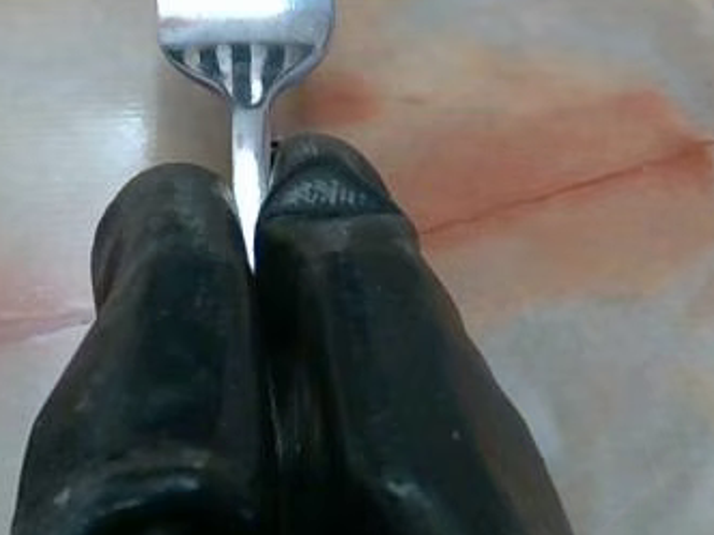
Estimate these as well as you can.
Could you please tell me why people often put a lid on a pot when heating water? A lid traps heat and steam, so the water boils faster and uses less energy.
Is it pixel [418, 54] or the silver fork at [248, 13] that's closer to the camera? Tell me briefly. The silver fork at [248, 13], it seems.
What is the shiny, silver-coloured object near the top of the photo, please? A fork
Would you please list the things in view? A fork, two dark gripper fingers and a pale surface with reddish patches are in view.
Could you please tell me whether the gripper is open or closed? Closed, or nearly so
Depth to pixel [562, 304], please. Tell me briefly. 0.126 m from the camera.
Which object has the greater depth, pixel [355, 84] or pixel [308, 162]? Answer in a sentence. Pixel [355, 84] is more distant.
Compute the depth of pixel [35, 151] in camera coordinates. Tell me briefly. Estimated at 0.121 m.
